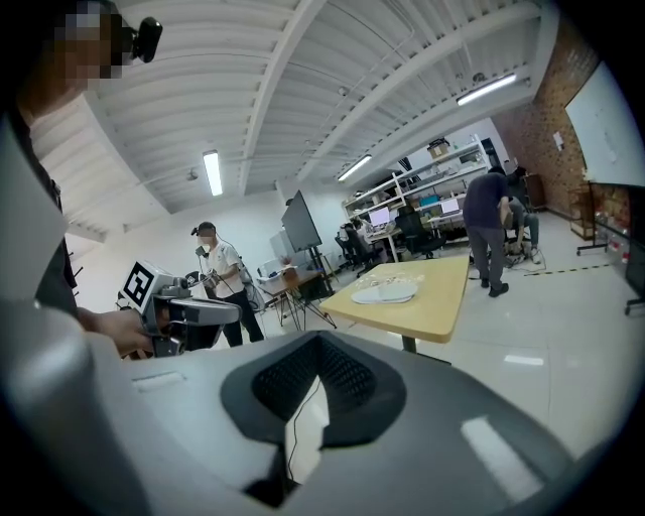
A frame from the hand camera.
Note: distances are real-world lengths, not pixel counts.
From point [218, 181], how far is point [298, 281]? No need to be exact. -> around 206 cm
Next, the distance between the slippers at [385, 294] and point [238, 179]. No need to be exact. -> around 360 cm
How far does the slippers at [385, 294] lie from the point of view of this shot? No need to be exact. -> around 60 cm
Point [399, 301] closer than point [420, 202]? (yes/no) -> yes
